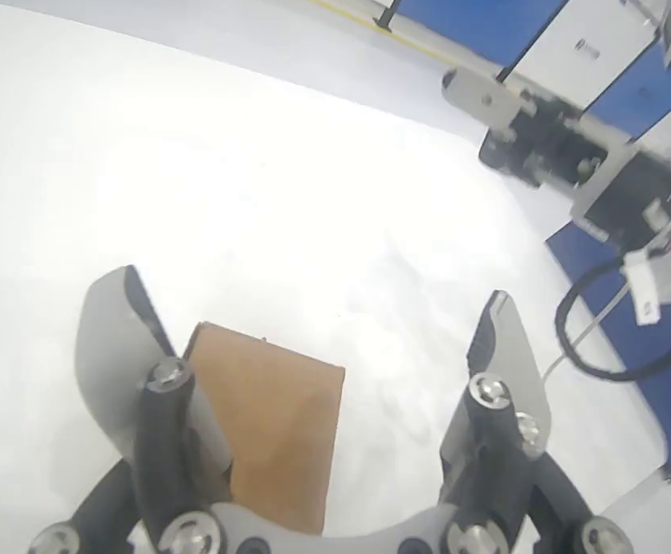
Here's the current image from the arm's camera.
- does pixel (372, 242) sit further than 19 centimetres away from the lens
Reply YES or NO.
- YES
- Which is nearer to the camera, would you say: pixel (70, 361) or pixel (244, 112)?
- pixel (70, 361)
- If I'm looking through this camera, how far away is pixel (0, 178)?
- around 27.0 centimetres
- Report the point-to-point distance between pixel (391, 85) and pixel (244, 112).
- around 235.4 centimetres
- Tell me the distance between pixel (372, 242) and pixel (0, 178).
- around 32.3 centimetres
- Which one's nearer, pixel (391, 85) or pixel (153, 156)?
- pixel (153, 156)
